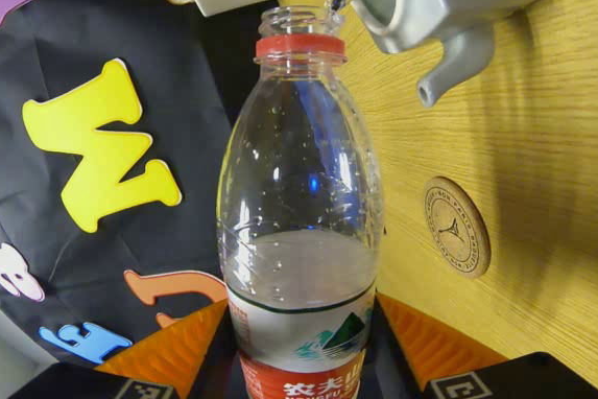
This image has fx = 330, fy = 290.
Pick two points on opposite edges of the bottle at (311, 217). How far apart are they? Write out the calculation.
Real size ≈ 5.2 cm
Opposite edges: (218, 217), (381, 217)
Apparent size = 381 - 218 = 163 px
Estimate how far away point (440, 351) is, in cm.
8.4
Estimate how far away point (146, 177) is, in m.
0.58
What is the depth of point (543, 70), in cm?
13.0
